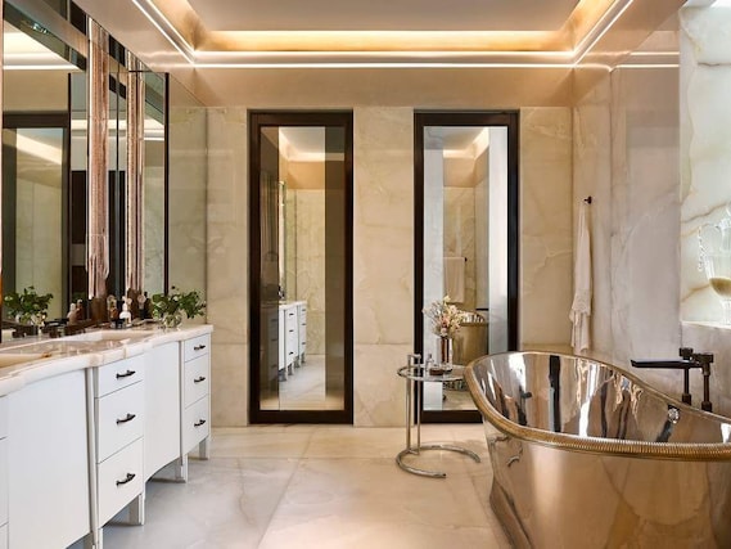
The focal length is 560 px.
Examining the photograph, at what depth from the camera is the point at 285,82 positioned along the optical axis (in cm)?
424

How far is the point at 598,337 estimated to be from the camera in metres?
3.72

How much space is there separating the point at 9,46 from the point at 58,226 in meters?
0.81

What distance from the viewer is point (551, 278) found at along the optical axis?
14.0ft

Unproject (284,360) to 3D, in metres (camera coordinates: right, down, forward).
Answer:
(-0.65, 0.69, 4.50)

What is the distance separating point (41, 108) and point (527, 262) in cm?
327

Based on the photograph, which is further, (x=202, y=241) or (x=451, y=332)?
(x=202, y=241)

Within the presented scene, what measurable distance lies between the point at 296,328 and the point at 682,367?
2896mm

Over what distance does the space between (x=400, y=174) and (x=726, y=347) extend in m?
2.60

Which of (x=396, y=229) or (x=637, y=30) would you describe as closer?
(x=637, y=30)

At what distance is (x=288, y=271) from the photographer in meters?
4.48

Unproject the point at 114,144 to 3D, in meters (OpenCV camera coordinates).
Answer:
(-1.43, -0.74, 3.23)

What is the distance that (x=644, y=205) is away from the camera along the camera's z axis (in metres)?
3.06

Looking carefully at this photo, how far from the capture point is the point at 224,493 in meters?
2.99

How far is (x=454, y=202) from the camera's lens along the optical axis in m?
4.39

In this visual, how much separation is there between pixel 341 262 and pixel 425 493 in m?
2.00

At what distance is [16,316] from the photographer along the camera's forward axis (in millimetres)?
2461

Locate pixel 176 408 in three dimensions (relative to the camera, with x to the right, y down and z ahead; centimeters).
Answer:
(-101, 71, 302)

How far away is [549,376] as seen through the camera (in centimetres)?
324

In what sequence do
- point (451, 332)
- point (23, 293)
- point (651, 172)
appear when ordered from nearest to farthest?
1. point (23, 293)
2. point (651, 172)
3. point (451, 332)

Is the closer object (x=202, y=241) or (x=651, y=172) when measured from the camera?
(x=651, y=172)

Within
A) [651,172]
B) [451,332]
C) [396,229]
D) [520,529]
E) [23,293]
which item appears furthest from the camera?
[396,229]

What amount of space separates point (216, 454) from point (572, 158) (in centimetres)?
334
